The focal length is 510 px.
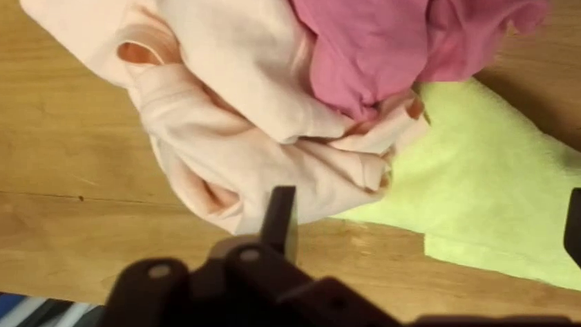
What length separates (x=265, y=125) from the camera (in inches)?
9.94

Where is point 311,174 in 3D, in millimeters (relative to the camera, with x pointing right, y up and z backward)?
(12, -6, -282)

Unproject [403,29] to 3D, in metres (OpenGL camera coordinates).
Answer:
(0.058, 0.069, -0.254)

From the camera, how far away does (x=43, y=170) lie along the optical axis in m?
0.496

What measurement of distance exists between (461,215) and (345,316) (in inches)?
10.34

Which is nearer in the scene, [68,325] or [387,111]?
[387,111]

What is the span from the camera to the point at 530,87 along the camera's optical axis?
30.6cm

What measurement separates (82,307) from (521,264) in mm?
1035

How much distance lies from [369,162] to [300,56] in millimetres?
83

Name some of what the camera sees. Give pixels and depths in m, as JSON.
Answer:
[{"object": "cream cloth", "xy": [219, 21], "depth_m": 0.242}, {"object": "yellow-green cloth", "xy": [495, 193], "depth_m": 0.308}]

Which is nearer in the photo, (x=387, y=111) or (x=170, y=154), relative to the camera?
(x=387, y=111)

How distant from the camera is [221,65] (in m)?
0.242

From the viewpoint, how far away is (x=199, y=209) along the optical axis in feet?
1.054

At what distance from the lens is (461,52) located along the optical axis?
0.876 ft

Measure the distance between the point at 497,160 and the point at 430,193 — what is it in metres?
0.053

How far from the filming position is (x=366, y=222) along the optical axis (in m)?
0.410

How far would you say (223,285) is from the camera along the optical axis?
0.378ft

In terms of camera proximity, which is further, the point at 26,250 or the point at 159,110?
the point at 26,250
